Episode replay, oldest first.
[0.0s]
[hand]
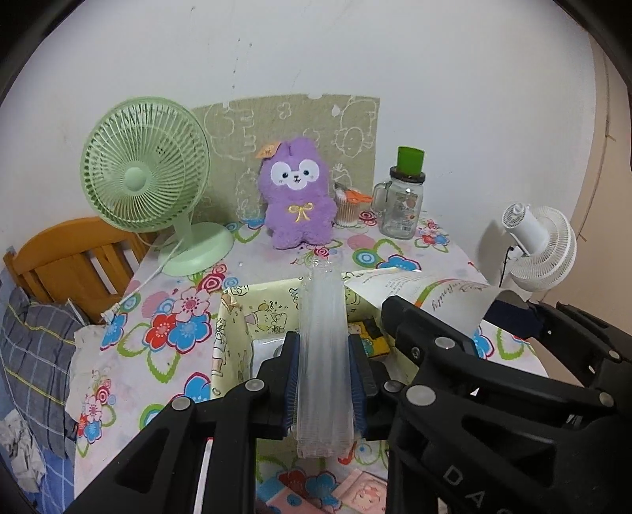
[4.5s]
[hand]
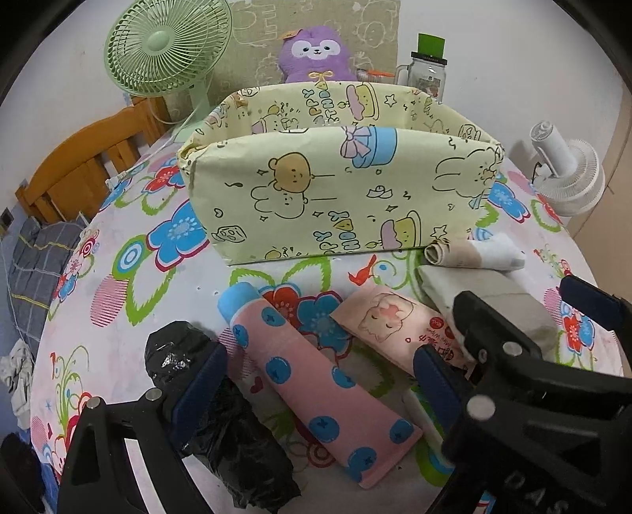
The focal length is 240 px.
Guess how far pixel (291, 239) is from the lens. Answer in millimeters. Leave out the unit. 157
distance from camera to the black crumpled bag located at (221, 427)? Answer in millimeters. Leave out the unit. 94
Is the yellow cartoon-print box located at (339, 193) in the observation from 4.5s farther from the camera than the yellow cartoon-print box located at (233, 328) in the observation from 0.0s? no
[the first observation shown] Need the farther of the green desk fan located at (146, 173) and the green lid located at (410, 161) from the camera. green lid
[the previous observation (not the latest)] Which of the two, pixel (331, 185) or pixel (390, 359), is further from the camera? pixel (331, 185)
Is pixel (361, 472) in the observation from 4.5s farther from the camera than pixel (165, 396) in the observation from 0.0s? no
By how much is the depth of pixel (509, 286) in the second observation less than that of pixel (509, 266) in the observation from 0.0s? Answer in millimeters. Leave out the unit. 454
